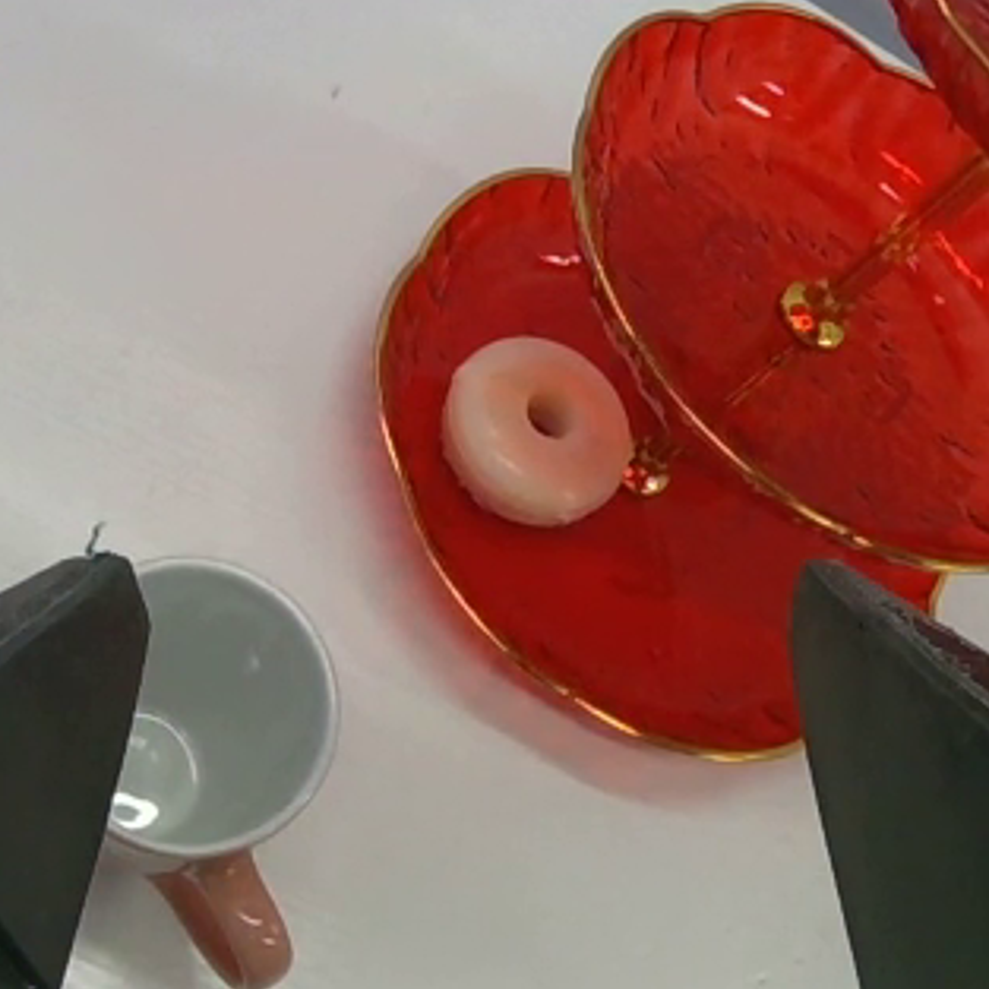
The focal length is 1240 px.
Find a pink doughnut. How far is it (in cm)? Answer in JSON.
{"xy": [535, 424], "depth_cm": 44.0}
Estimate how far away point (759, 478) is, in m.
0.30
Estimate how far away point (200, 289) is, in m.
0.43
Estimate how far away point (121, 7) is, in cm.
47.0
